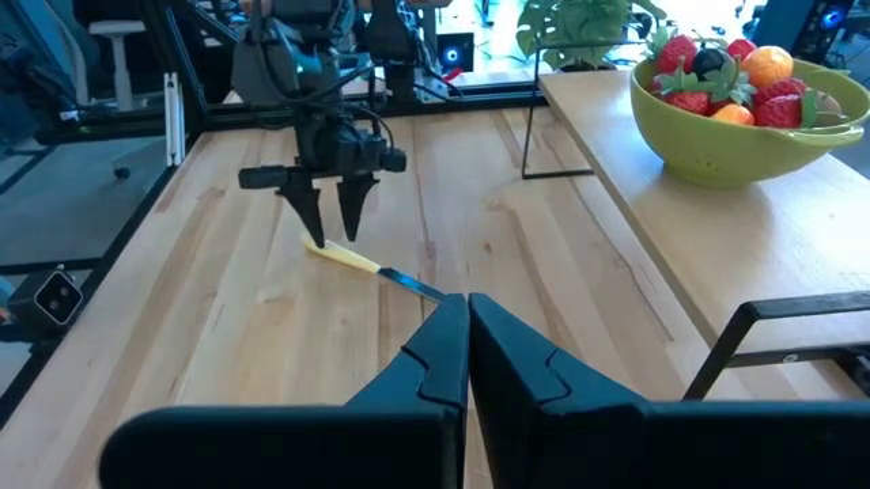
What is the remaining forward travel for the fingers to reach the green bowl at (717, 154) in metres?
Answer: About 0.195 m.
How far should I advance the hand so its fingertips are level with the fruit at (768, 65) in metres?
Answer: About 0.217 m, forward only.
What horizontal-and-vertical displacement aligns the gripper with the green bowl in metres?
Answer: Approximately 0.176 m right and 0.009 m up.
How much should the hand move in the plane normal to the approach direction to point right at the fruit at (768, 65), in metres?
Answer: Shift 0.212 m right and 0.064 m up.
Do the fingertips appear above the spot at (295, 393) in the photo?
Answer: Yes.
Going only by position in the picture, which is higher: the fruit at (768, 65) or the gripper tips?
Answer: In the picture, the fruit at (768, 65) appears higher than the gripper tips.
